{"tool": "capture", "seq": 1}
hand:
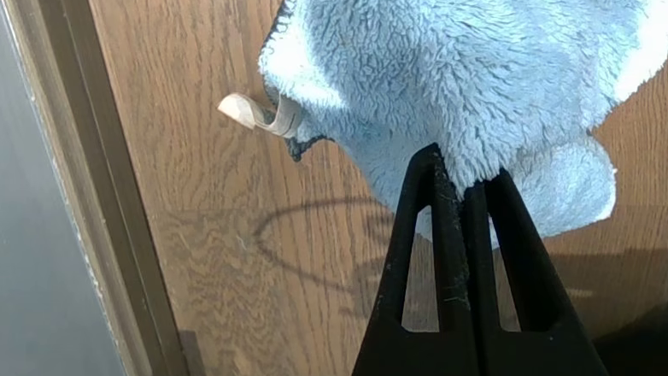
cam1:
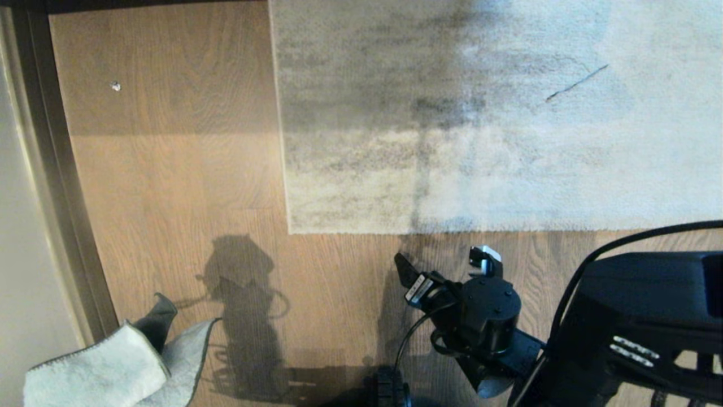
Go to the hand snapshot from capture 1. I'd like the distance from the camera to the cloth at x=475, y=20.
13.2 cm
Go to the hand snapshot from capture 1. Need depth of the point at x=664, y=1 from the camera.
14.7 cm
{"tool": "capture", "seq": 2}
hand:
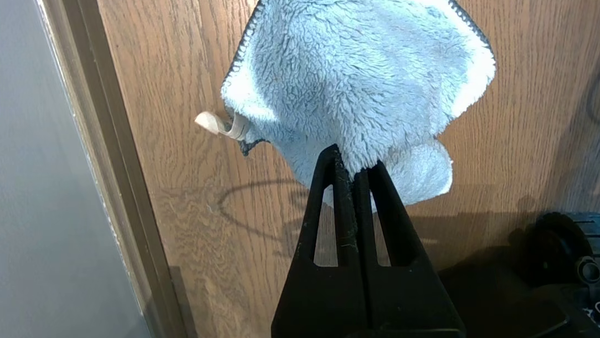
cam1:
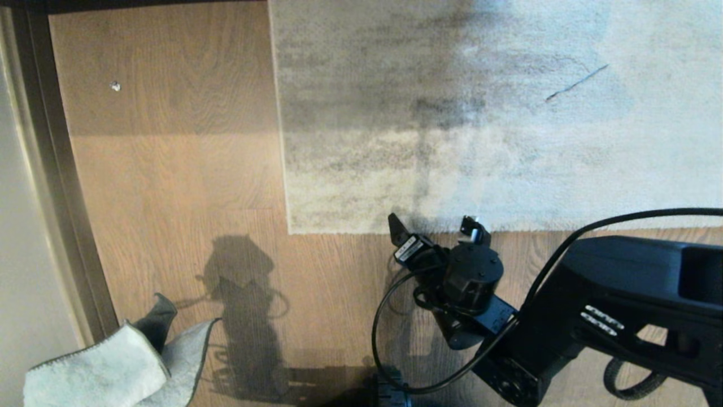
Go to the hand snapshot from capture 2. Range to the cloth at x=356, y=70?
13.8 cm
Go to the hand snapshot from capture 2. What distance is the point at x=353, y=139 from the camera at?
13.1 cm
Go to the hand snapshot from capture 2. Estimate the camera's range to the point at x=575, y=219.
44.1 cm
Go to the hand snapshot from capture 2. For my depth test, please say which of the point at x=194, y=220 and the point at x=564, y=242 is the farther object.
The point at x=194, y=220
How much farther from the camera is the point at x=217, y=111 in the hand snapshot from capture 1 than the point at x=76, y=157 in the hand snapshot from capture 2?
8.1 cm
